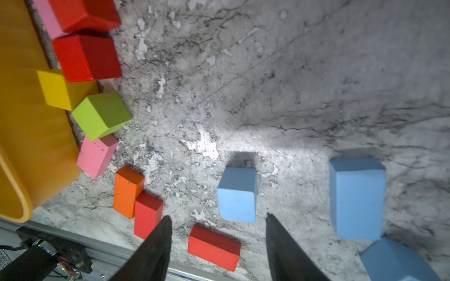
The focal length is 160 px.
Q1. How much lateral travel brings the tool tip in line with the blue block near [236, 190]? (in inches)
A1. right: 0.5 inches

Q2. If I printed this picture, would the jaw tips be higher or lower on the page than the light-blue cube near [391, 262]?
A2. higher

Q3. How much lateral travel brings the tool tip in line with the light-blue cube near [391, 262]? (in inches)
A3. right: 5.2 inches

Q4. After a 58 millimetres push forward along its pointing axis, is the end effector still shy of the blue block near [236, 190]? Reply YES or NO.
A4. NO

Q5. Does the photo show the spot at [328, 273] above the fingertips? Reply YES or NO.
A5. NO

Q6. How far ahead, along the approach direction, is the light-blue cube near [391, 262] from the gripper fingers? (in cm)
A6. 0.7 centimetres

